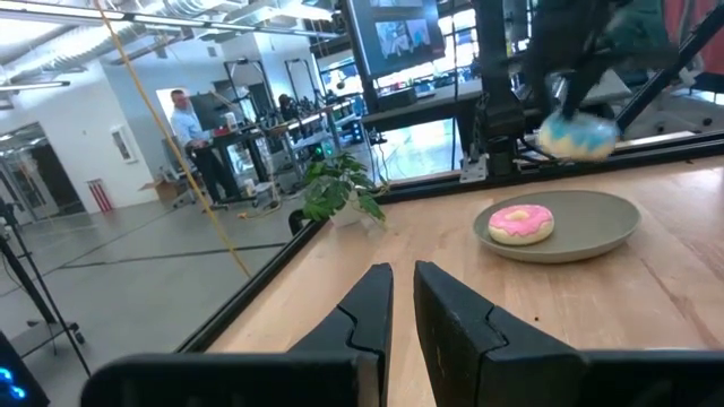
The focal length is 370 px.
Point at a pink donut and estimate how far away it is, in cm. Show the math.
Location: (520, 222)
Edges: (488, 225), (553, 225)
Apparent span = 553 - 488 = 65 px
Physical span ≈ 7.9 cm
Depth = focal length · physical span / apparent span = 370 · 7.9 / 65 = 45.0 cm
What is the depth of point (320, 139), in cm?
437.0
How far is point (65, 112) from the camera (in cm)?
477.1
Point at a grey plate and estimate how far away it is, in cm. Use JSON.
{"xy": [594, 221], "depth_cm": 47.5}
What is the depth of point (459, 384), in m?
0.069
